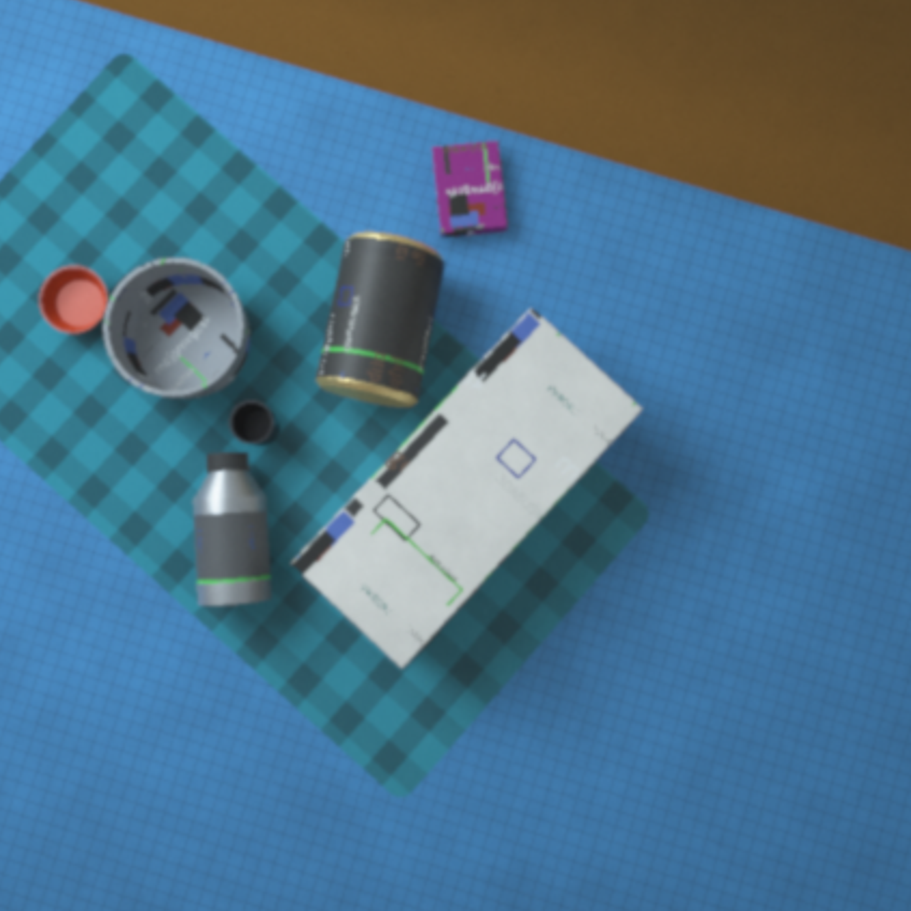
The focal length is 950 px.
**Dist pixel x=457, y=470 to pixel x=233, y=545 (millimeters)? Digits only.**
166

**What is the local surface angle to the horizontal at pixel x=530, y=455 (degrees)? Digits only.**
0

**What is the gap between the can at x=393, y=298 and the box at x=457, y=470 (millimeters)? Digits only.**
17

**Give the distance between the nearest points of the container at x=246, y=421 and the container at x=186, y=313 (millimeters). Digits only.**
22

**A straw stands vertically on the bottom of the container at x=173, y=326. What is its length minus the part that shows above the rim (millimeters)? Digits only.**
43

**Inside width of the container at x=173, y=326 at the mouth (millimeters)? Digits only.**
93

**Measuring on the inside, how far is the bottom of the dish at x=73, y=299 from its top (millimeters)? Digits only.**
13

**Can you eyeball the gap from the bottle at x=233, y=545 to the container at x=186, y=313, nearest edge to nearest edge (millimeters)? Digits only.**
44

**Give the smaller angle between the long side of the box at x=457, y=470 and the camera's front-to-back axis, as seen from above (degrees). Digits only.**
45

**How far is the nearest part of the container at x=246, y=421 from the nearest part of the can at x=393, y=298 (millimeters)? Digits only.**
39

